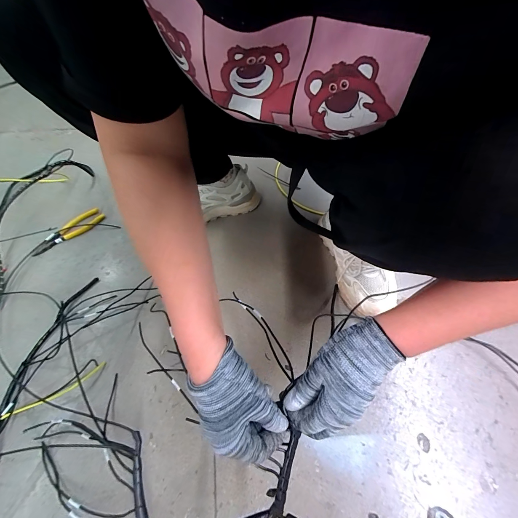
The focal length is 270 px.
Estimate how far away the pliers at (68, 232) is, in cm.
63.3
